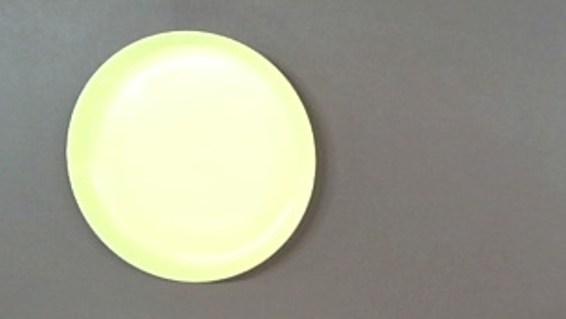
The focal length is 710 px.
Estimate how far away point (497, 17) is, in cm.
52.5
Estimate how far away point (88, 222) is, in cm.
55.0
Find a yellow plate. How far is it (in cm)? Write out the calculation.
Location: (191, 143)
Edges: (101, 66), (281, 247)
Size in pixels = √((281 − 101)² + (247 − 66)²) = 255 px
Actual size ≈ 18.6 cm
Depth = focal length × actual size / size in pixels = 710 × 18.6 / 255 = 51.8 cm
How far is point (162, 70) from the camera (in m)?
0.524
